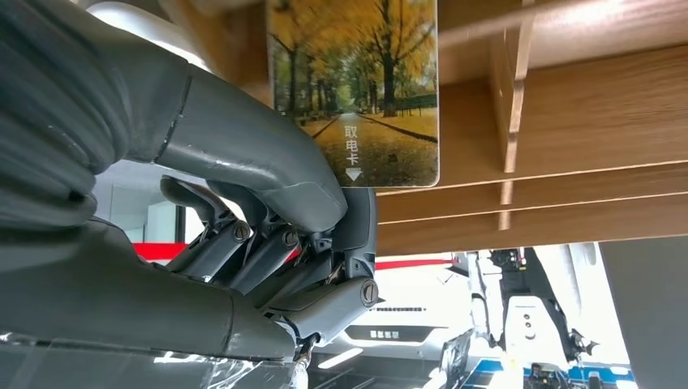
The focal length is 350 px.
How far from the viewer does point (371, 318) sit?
8.854m

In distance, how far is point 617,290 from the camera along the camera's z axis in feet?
0.842

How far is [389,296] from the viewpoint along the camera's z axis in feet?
28.438
